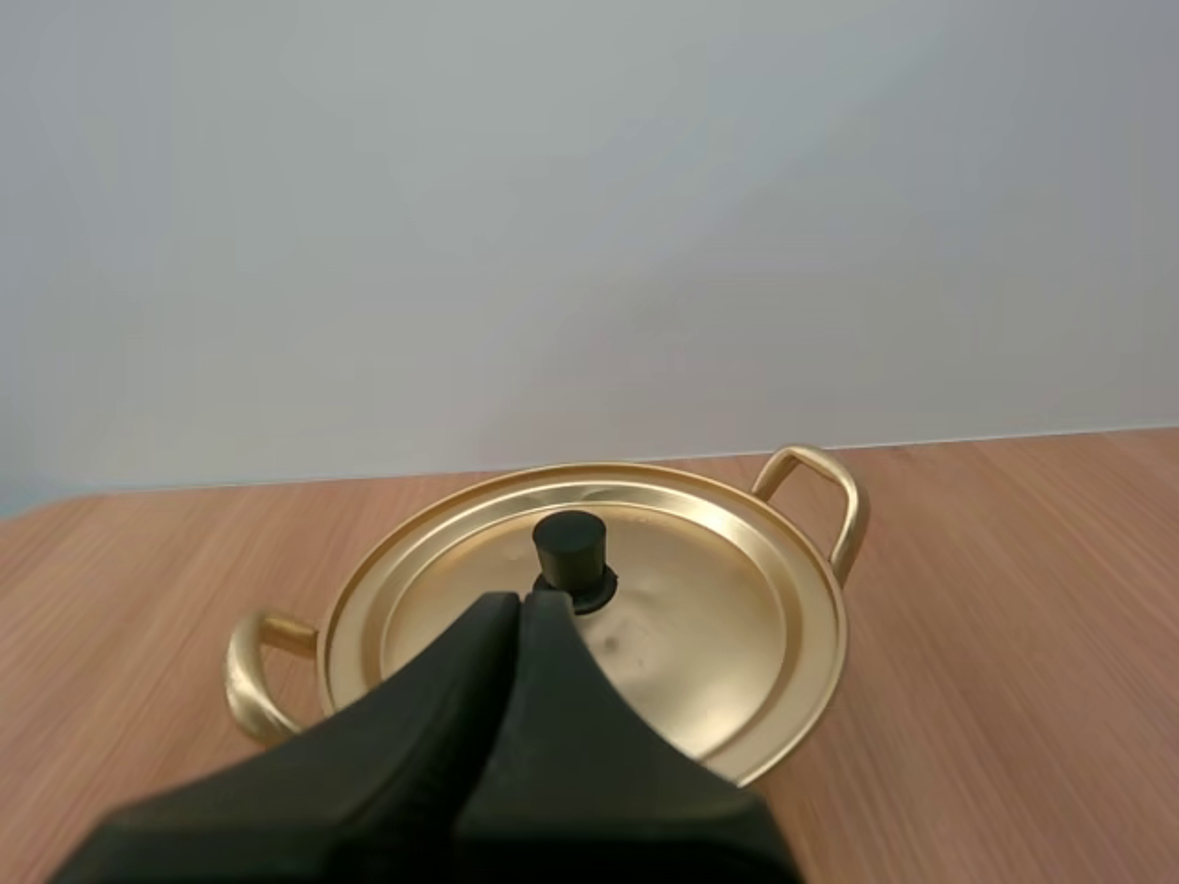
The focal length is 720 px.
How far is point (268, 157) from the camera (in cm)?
34.9
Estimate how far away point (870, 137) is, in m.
0.36
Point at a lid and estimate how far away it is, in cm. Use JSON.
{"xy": [719, 630], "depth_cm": 22.5}
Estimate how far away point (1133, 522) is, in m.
0.36
